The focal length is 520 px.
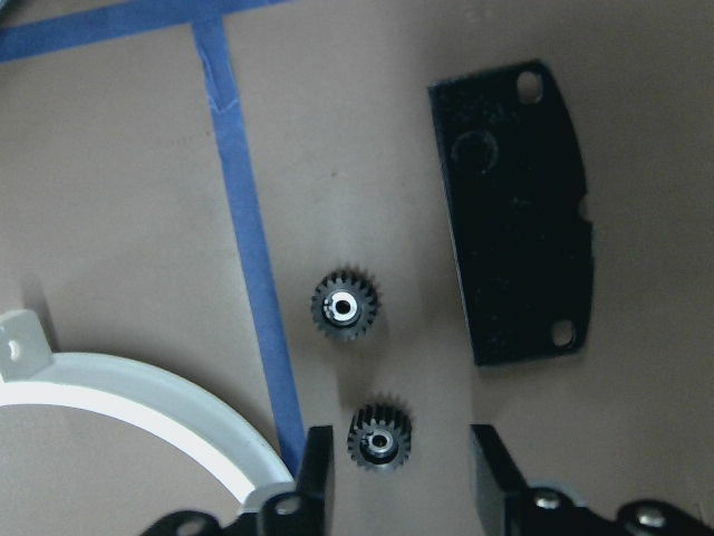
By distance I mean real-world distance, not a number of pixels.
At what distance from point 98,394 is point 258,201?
79 mm

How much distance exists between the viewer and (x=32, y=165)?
17.5cm

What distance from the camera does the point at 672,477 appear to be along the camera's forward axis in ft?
0.587

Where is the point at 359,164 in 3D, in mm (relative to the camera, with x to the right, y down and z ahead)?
(0, -34, 166)

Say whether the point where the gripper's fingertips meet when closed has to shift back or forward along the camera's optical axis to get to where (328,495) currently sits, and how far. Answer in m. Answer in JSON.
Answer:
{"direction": "back", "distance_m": 0.027}

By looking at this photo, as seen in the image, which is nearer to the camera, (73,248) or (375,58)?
(375,58)

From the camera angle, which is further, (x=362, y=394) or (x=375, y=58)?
(x=362, y=394)

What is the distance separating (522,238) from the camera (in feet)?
0.514

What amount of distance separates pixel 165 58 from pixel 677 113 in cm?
15.9

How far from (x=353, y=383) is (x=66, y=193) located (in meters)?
0.118

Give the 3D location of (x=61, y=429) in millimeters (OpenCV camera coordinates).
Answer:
(-111, 59, 193)

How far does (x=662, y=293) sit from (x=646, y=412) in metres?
0.042

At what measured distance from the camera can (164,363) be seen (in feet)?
0.609

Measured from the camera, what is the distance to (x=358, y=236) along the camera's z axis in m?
0.171

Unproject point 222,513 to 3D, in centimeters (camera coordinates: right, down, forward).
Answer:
(-5.2, 9.1, 19.4)

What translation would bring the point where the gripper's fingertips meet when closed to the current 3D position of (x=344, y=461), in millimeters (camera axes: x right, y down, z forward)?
(-18, 12, 28)

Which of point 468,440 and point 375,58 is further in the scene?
point 468,440

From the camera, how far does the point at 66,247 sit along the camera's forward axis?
0.589ft

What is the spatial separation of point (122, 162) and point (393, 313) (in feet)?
0.340

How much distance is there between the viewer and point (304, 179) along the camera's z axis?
16.8cm

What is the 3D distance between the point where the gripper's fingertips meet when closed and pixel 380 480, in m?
0.034

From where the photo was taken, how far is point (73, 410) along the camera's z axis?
0.190 metres

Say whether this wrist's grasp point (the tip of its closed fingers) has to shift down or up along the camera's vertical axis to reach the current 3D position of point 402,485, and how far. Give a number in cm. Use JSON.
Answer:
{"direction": "down", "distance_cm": 2.1}

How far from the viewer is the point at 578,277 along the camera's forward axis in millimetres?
159

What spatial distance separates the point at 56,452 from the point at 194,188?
0.380 ft
